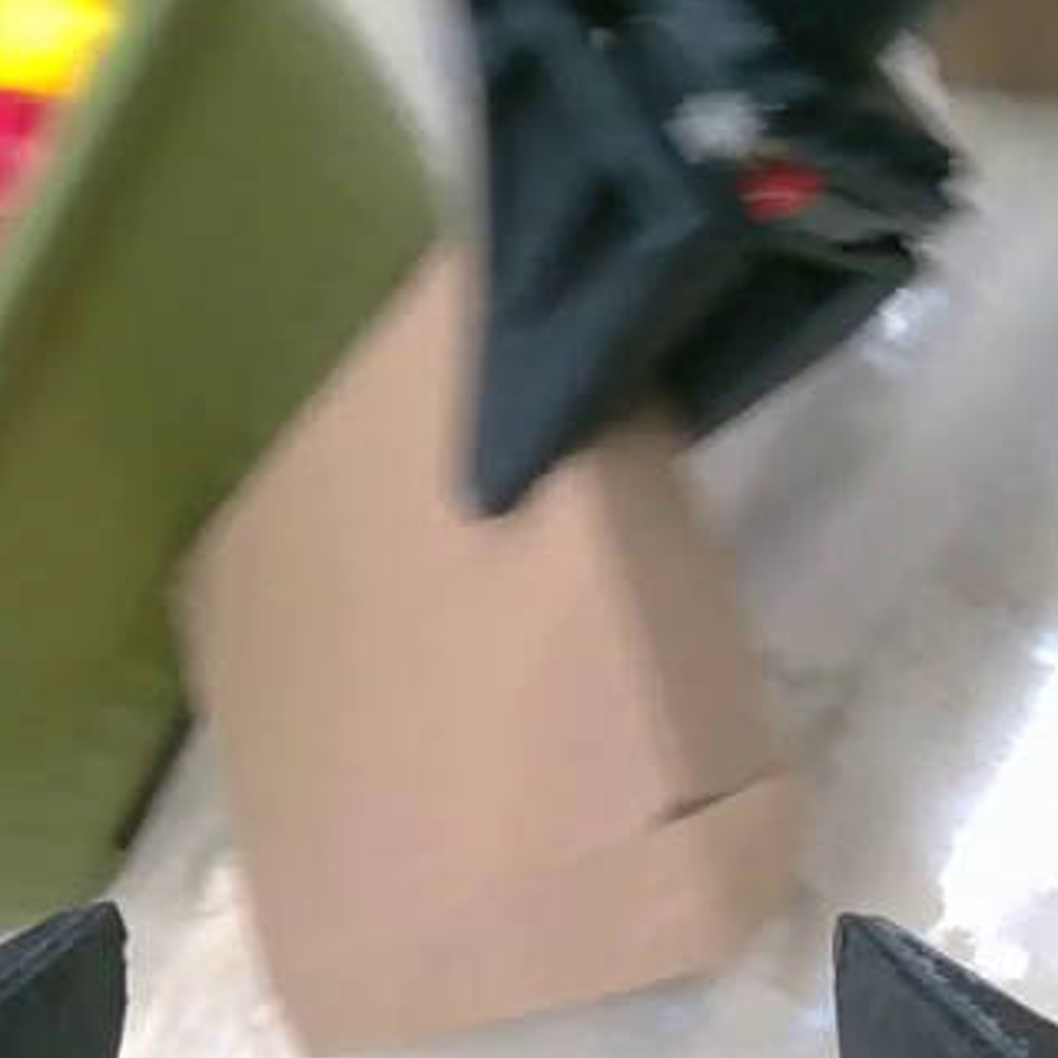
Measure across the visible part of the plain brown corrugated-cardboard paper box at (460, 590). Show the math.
Actual size ≈ 16.0 cm
Endpoints: (391, 309), (564, 1004)
Size in the image = sqrt((564 - 391)^2 + (1004 - 309)^2) = 716 px
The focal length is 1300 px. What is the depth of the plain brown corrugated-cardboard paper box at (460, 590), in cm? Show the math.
Distance from the camera = focal length * actual size / size in the image = 1300 * 16.0 / 716 = 29.1 cm
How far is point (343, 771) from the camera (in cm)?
33.4
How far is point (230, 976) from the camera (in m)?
0.44
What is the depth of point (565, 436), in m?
0.24
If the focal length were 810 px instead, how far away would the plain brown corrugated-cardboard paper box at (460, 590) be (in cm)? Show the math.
Distance from the camera = focal length * actual size / size in the image = 810 * 16.0 / 716 = 18.1 cm
